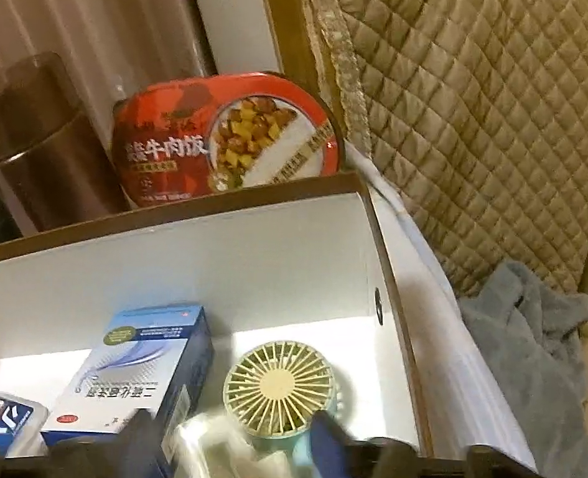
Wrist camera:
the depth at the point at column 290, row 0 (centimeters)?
Approximately 43.1 cm.
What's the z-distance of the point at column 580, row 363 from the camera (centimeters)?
The point at column 580, row 363 sits about 52.4 cm away.
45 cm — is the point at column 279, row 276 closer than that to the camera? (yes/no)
Yes
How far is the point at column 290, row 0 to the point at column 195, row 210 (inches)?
11.6 in or so.
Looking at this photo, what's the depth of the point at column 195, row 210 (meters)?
That's 0.253 m.
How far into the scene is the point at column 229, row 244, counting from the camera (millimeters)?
It's roughly 267 mm from the lens.
